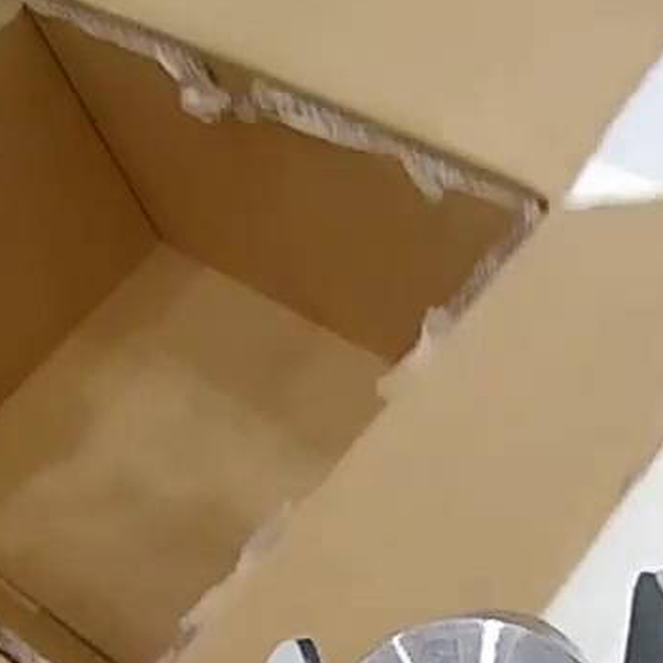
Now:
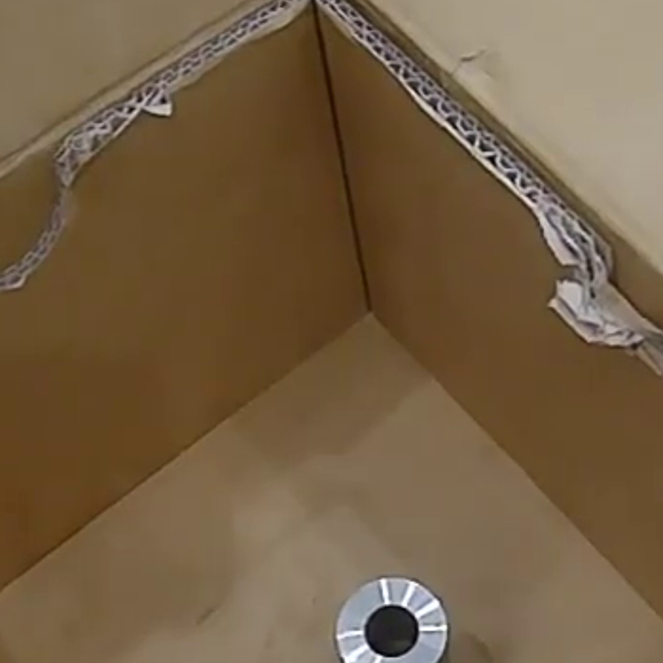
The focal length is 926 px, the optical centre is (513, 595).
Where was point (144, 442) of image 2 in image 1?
[12, 347]
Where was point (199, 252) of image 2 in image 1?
[3, 187]
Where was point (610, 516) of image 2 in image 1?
[325, 290]
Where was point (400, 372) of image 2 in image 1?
[189, 272]
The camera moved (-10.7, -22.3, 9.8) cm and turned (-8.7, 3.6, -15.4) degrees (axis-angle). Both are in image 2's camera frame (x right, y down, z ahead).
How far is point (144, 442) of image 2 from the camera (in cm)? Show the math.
Same point in image 1: (12, 347)
Lens distortion: too large to triangulate
Depth ≈ 35.5 cm
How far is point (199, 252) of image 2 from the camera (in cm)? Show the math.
Same point in image 1: (3, 187)
Lens distortion: too large to triangulate
Depth ≈ 30.1 cm
